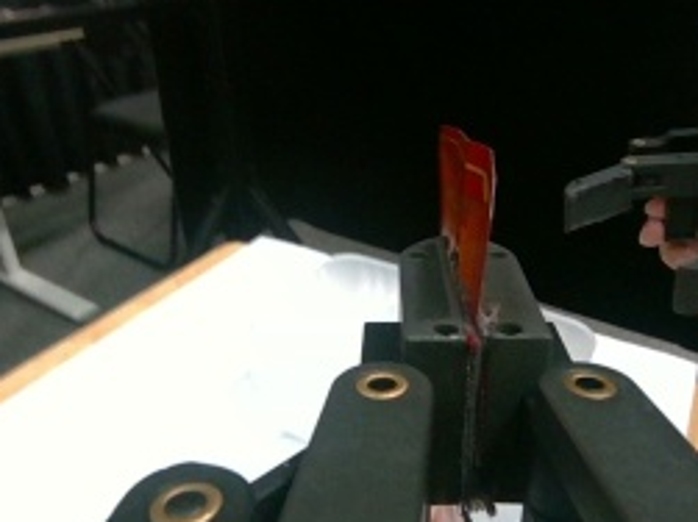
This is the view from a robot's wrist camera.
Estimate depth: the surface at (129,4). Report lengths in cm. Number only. 131.6
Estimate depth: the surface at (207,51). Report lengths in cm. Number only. 145.5
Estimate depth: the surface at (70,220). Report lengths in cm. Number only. 224.9
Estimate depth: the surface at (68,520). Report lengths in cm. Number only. 41.3
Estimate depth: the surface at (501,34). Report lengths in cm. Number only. 115.1
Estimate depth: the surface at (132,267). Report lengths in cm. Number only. 196.5
